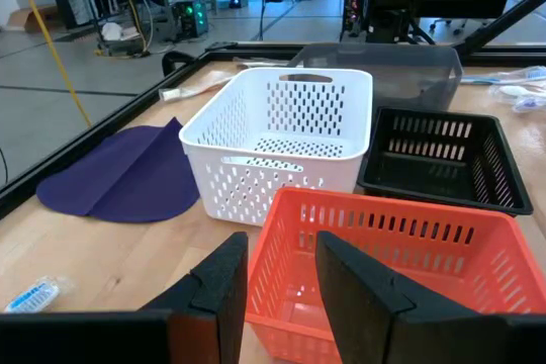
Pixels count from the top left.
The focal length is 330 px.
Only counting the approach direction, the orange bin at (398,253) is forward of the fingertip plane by 0.109m.
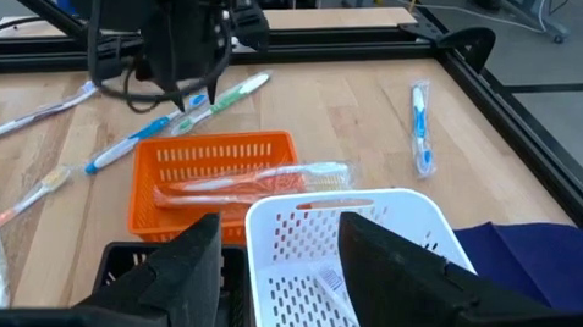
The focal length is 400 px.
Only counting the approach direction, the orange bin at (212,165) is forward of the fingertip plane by 0.285m.
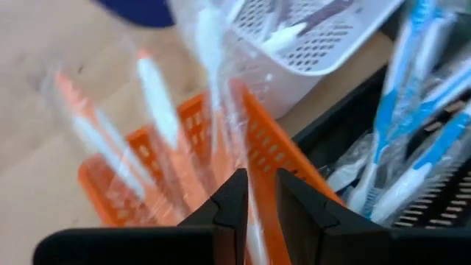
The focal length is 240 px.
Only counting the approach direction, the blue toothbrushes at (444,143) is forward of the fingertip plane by 0.066m.
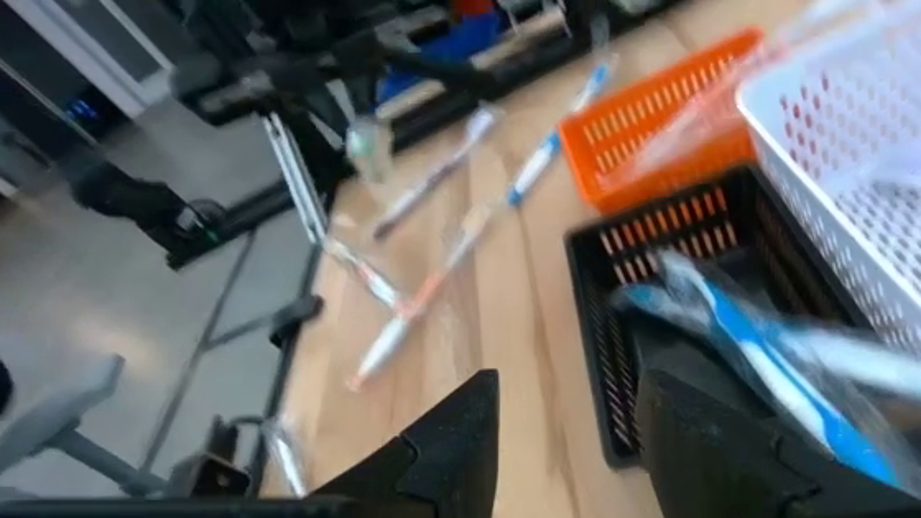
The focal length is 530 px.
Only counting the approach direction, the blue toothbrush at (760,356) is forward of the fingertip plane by 0.094m.
